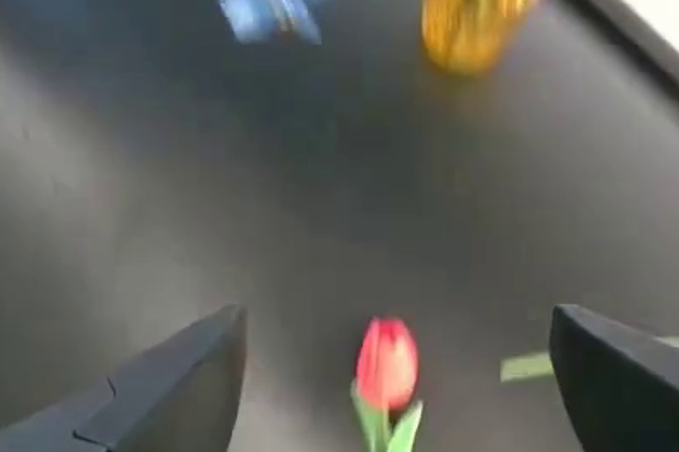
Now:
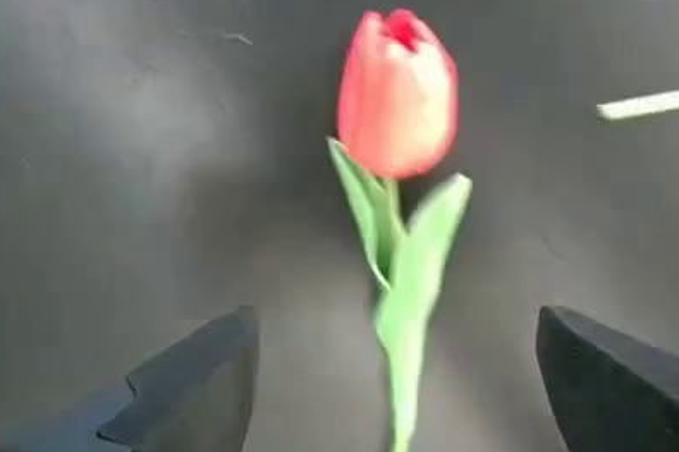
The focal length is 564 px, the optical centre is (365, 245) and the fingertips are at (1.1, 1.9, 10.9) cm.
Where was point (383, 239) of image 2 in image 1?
[380, 444]
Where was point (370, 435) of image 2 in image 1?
out of view
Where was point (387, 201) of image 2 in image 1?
[382, 422]
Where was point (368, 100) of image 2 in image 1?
[372, 365]
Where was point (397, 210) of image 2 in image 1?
[387, 425]
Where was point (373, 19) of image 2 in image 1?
[378, 325]
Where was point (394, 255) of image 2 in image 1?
out of view
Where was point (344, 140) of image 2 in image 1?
[358, 383]
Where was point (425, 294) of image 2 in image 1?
out of view
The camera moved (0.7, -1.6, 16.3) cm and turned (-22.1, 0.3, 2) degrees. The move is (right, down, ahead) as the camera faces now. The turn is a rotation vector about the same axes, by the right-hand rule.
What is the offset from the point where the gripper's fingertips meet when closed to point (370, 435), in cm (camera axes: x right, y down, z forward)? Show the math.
In image 1: out of view, so can't triangulate
Depth by eye ≈ 21.9 cm
Right of the camera = (x - centre x) * depth / focal length = (370 - 365) * 21.9 / 564 = 0.2 cm
Down from the camera = (y - centre y) * depth / focal length = (435 - 245) * 21.9 / 564 = 7.4 cm
Offset = (right, down, depth) - fingertips = (0.2, 7.4, 21.9) - (1.1, 1.9, 10.9) = (-0.9, 5.5, 11.0) cm
Between the fingers? no
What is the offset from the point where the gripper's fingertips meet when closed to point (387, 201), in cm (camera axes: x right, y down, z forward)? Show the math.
In image 1: (382, 422)
Lens distortion: small
Corrected for the turn = (382, 422) rotated by (22.1, -0.3, -2) degrees = (381, 198)
Disparity in x = 381 - 387 = -6 px, too small to triangulate
Depth by eye ≈ 19.5 cm
Right of the camera = (x - centre x) * depth / focal length = (387 - 365) * 19.5 / 564 = 0.8 cm
Down from the camera = (y - centre y) * depth / focal length = (201 - 245) * 19.5 / 564 = -1.5 cm
Offset = (right, down, depth) - fingertips = (0.8, -1.5, 19.5) - (1.1, 1.9, 10.9) = (-0.3, -3.4, 8.6) cm
Between the fingers? no
